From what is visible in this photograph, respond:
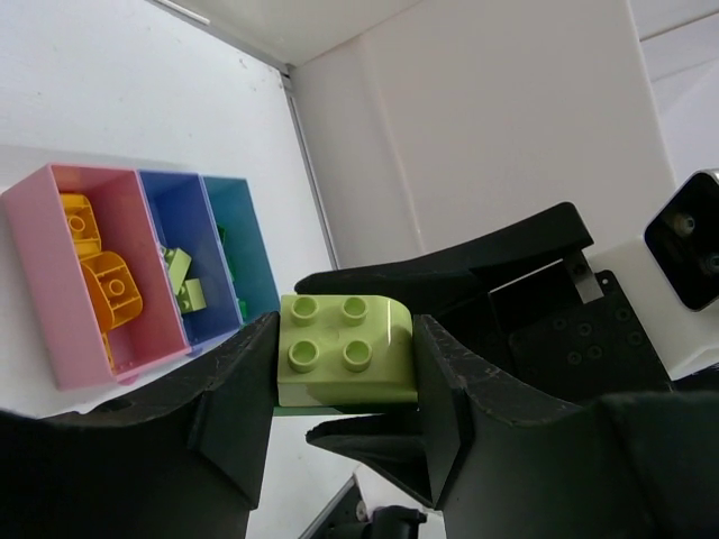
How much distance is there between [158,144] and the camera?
0.504 m

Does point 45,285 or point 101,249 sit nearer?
point 45,285

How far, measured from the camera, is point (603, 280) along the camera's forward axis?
18.8 centimetres

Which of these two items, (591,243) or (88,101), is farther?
(88,101)

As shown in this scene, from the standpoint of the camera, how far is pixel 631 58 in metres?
0.650

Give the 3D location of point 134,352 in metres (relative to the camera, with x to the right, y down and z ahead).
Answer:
(-0.214, 0.071, 0.408)

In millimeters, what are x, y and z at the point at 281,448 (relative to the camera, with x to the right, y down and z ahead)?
(-105, 222, 563)

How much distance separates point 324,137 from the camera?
0.858 m

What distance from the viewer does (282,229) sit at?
68.2 centimetres

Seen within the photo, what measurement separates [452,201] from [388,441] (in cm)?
67.6

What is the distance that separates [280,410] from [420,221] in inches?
27.15

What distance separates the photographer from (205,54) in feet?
2.022

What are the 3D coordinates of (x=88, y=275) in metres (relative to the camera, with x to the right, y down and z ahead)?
(-0.222, 0.000, 0.352)

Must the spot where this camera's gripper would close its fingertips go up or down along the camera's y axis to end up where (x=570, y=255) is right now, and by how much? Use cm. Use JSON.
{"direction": "up", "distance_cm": 2.5}

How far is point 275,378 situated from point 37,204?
0.301 metres

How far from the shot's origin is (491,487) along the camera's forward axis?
6.2cm

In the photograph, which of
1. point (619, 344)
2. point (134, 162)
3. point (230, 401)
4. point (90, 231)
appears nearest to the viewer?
point (230, 401)

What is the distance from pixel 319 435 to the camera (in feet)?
0.461

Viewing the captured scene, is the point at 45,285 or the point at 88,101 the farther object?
the point at 88,101

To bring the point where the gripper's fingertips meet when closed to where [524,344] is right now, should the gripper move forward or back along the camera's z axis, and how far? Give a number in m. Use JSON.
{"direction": "forward", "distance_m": 0.038}

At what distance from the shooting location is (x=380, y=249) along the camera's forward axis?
83.9cm

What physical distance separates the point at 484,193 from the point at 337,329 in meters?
0.669

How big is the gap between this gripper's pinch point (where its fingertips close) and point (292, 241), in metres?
0.564

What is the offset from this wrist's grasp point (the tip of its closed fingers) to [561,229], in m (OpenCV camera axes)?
(0.089, -0.036, 0.035)

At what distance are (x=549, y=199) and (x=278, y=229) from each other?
1.445ft

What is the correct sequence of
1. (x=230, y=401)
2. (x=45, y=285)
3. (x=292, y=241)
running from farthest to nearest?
(x=292, y=241), (x=45, y=285), (x=230, y=401)

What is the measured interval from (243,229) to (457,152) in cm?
42.2
